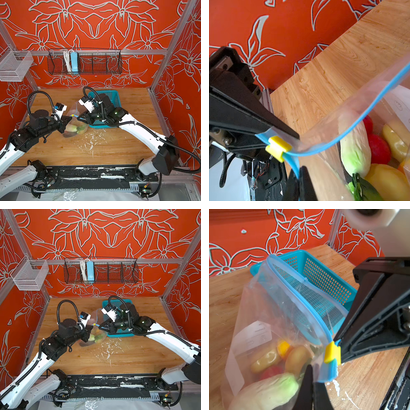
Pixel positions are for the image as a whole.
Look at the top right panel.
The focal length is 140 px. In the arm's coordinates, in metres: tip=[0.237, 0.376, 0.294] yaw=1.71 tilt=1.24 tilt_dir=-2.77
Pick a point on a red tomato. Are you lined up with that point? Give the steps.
Red tomato: at (378, 148)
Going straight down, the gripper lands at: (355, 196)
Error right in the picture ≈ 0.043 m
Error up in the picture ≈ 0.070 m
Picture right, in the arm's axes = (cos(yaw), sin(yaw)) = (cos(1.71), sin(1.71)) = (-0.139, 0.990)
Picture up, in the arm's axes = (-sin(yaw), cos(yaw)) = (-0.990, -0.139)
Move = error right * picture right + error up * picture up = 0.043 * (-0.139, 0.990) + 0.070 * (-0.990, -0.139) = (-0.075, 0.033) m
New position = tip + move = (0.237, 0.376) + (-0.075, 0.033) = (0.162, 0.409) m
Distance to move = sqrt((-0.075)^2 + 0.033^2) = 0.082 m
Lined up (within 0.02 m)? 0.082 >= 0.02, so no
